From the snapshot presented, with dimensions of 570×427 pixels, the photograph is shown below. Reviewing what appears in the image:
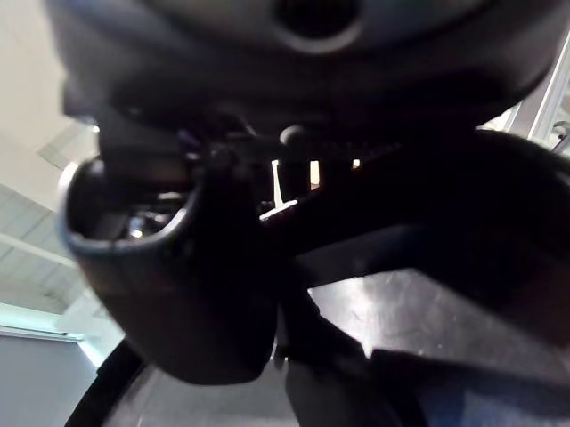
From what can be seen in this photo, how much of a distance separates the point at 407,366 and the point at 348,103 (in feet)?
0.236

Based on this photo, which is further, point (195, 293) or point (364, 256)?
point (364, 256)

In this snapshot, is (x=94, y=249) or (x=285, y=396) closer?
(x=94, y=249)

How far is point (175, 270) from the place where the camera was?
4.8cm

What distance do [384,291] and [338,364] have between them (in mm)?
25

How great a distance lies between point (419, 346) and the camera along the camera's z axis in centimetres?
7.8

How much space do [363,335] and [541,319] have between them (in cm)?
4.7

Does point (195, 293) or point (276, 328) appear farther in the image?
point (276, 328)

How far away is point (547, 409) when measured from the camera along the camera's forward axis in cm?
6.4

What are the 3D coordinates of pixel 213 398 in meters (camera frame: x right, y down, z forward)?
(-0.033, 0.077, 0.114)

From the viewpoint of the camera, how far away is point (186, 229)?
0.153 ft

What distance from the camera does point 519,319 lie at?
0.236ft

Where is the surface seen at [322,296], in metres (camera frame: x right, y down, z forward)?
(0.011, 0.027, 0.091)

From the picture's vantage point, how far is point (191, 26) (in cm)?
3.9

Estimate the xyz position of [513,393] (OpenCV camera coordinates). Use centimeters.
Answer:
(5.5, 4.4, 6.6)

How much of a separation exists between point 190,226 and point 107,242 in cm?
1.4

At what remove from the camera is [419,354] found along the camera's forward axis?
0.252ft

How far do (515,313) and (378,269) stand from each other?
0.037 meters

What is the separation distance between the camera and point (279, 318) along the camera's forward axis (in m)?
0.078

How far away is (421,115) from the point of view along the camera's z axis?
0.178 ft

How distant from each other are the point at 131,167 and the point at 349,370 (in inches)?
2.87
